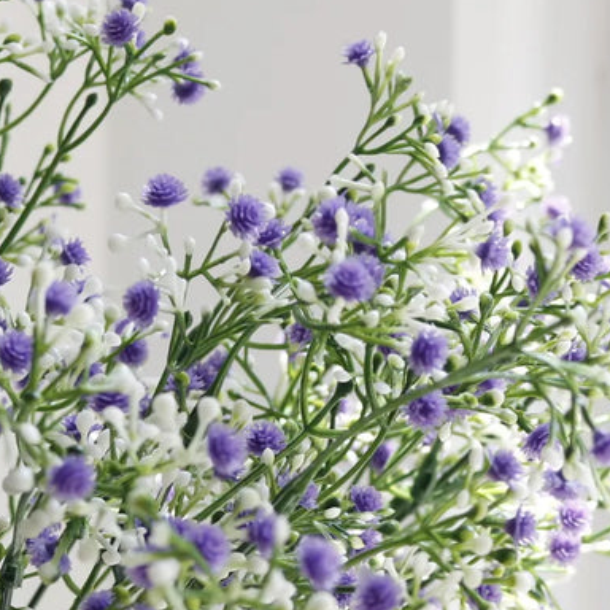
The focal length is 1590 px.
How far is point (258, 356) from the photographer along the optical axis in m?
0.89

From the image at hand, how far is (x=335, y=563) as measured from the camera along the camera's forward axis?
0.42m

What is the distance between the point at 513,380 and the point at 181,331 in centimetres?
11

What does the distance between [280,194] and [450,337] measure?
80 mm

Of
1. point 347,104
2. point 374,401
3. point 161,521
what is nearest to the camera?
point 161,521

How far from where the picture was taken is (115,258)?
3.25 feet

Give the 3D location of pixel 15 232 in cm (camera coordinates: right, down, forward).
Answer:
(-10, -2, 55)

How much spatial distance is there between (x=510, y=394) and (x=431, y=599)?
0.26 ft

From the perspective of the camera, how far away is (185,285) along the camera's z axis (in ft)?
1.76

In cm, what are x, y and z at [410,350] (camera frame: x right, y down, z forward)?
(3, 1, 49)

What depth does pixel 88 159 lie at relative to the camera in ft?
3.26

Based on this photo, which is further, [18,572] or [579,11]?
[579,11]

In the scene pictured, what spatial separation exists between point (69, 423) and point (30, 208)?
8cm

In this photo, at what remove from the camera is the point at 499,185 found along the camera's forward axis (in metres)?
0.68

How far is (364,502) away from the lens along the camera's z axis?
521 mm

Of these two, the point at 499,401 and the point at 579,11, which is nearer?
the point at 499,401

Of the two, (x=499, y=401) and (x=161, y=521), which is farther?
(x=499, y=401)

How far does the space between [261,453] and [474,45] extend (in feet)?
1.36

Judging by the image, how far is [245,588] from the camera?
0.51 m

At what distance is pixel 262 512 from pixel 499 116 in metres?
0.49

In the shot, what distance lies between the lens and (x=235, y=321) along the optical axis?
1.74ft

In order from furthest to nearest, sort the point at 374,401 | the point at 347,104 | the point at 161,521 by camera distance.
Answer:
the point at 347,104
the point at 374,401
the point at 161,521

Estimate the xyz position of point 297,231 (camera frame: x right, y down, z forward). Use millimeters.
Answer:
(-2, -25, 543)
